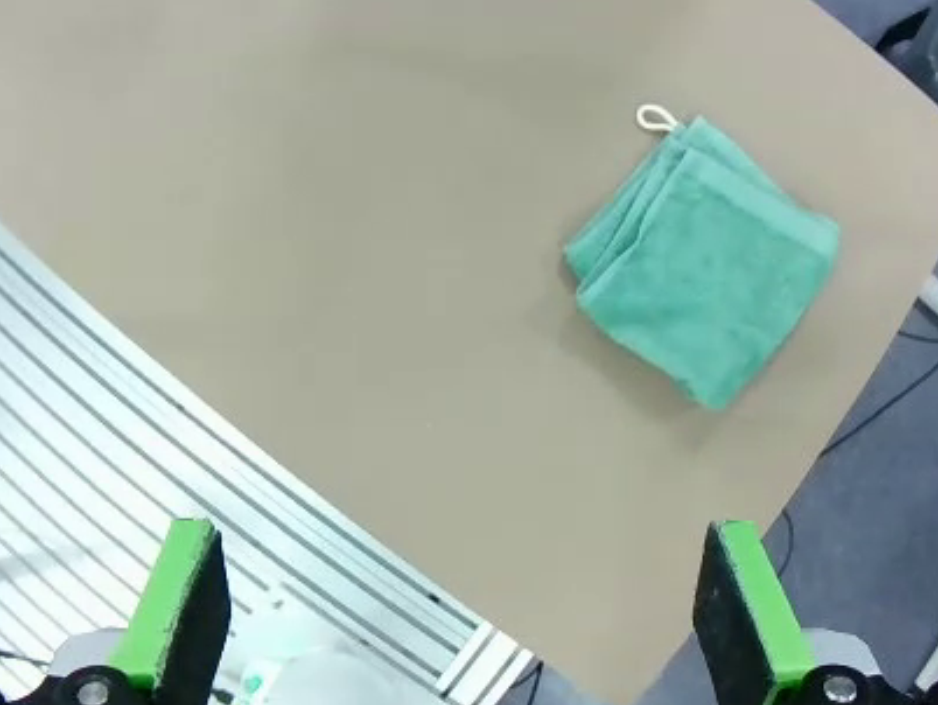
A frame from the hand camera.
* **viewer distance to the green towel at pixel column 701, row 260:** 64.2 centimeters
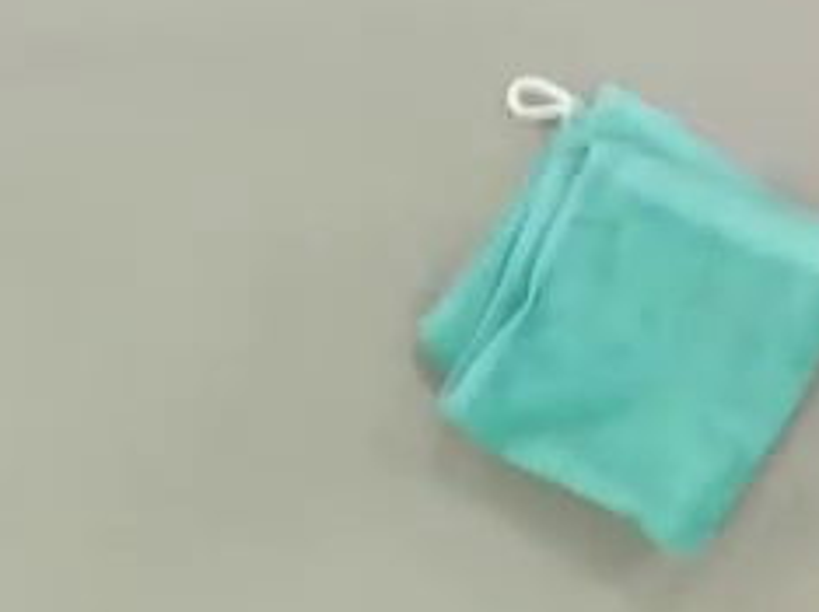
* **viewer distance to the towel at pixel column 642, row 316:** 60.7 centimeters
